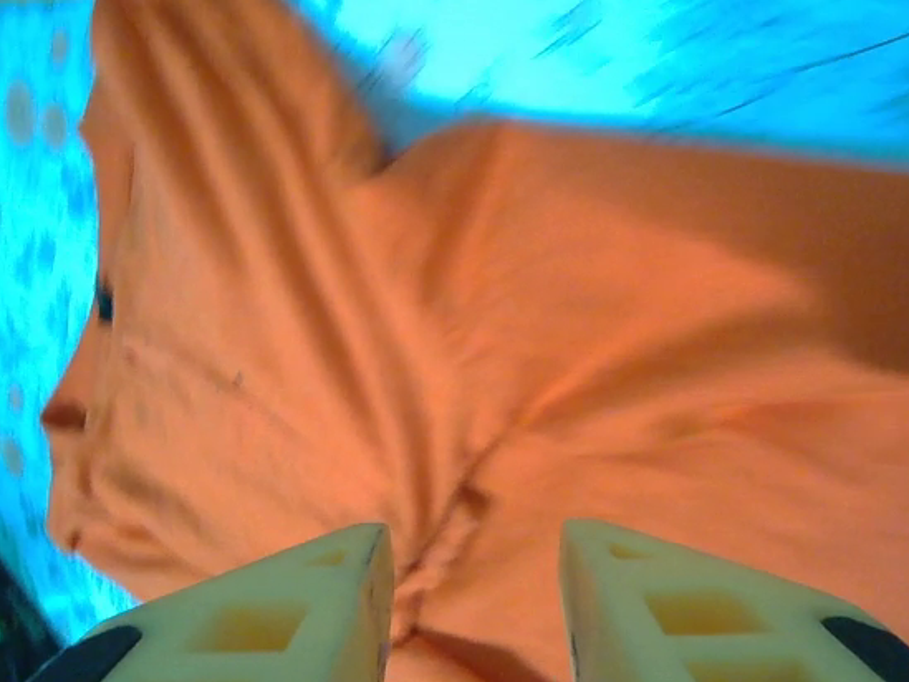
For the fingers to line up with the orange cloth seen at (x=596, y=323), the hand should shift 3.3 centimeters to the right.
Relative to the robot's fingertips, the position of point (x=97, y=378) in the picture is higher.
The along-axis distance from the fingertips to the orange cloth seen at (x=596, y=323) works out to 8.0 centimeters.
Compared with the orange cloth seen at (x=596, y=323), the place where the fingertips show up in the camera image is lower.
